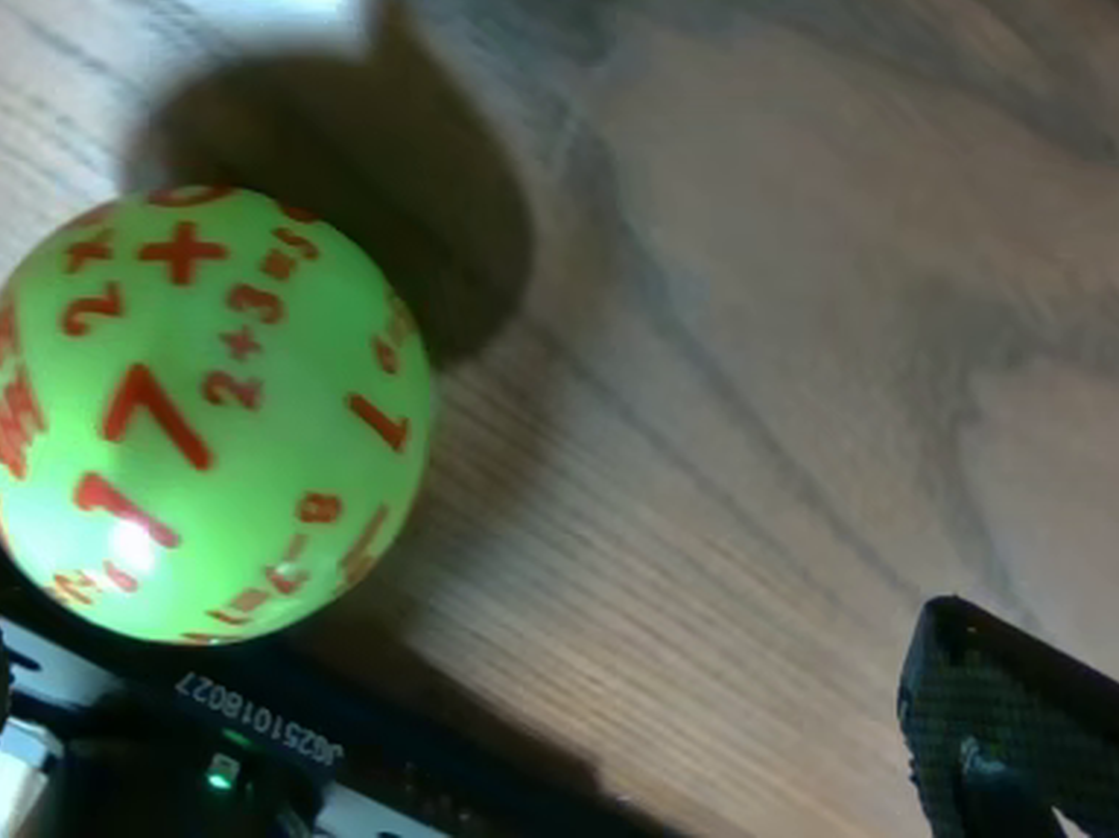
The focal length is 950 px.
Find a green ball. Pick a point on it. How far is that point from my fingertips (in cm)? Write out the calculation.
Where the fingertips would meet: at (426, 649), depth ≈ 9.5 cm
Green ball: at (200, 413), depth ≈ 11.5 cm
Forward = object depth − fingertip depth = 11.5 − 9.5 = 2.0 cm
Right of the fingertips ≈ -2.8 cm
Down from the fingertips ≈ -2.2 cm
Distance = √(forward² + right² + down²) = √(2.0² + (-2.8)² + (-2.2)²) = 4.1 cm
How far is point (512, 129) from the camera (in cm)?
14.1
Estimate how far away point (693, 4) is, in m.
0.125
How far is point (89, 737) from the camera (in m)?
0.228
